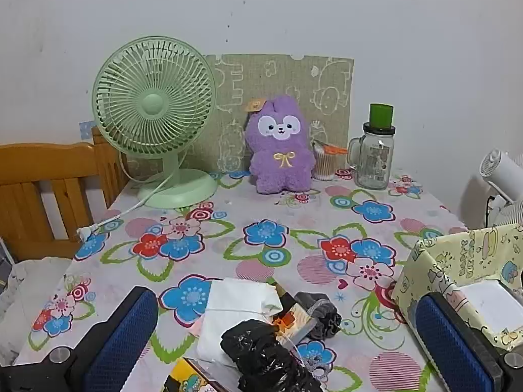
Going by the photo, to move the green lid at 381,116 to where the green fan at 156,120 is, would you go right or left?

left

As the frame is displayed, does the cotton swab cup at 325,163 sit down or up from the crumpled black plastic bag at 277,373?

up

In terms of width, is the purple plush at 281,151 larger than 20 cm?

no

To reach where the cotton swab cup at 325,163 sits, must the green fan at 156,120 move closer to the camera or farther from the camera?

farther

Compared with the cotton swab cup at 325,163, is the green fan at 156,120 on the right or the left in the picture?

left

